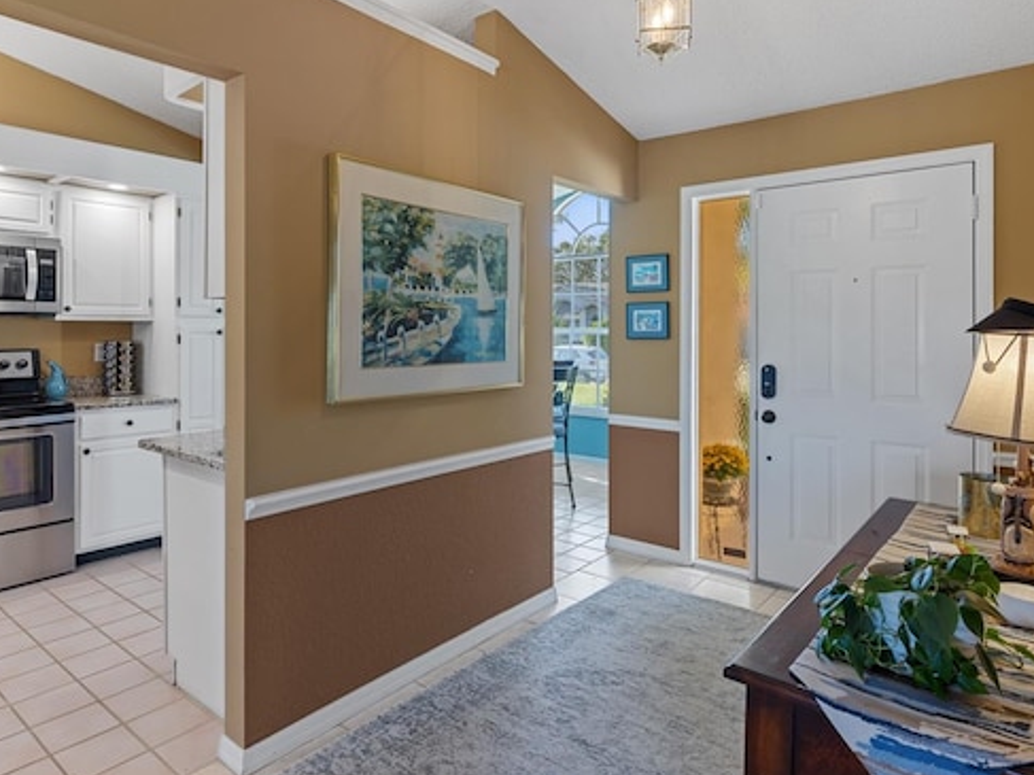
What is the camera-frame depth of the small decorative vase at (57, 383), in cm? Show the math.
Edge pixels: (56, 361), (55, 401)
True size parallel to the image plane ≈ 23.6 cm
Size in the image = √((56 − 55)² + (401 − 361)²) = 40 px
Focal length ≈ 670 px
Depth = focal length × true size ÷ size in the image = 670 × 23.6 ÷ 40 = 395.3 cm
